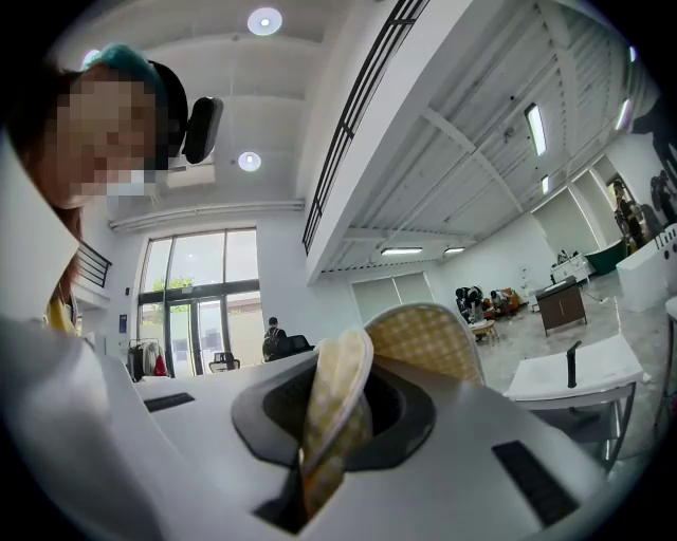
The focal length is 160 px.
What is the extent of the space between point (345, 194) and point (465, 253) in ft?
17.640

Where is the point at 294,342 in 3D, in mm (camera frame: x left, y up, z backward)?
(481, -750, -1580)

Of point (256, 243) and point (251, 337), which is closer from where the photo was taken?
point (251, 337)

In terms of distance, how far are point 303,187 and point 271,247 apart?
187.0 centimetres

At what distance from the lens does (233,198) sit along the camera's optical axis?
3.798 m

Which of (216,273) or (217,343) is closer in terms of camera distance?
(217,343)

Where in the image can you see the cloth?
(330, 417)

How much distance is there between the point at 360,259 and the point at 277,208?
2811mm

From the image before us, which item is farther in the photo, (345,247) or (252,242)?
(252,242)

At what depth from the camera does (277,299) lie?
3.661m

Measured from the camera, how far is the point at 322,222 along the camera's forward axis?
248.5 centimetres

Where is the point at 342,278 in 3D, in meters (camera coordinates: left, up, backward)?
(-0.058, -0.178, -4.456)

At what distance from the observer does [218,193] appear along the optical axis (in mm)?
3665

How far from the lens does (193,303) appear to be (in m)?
3.084

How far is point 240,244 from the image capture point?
4.027 m

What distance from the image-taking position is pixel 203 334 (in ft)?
9.753

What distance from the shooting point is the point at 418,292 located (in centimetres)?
539.9

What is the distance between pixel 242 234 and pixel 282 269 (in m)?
1.727
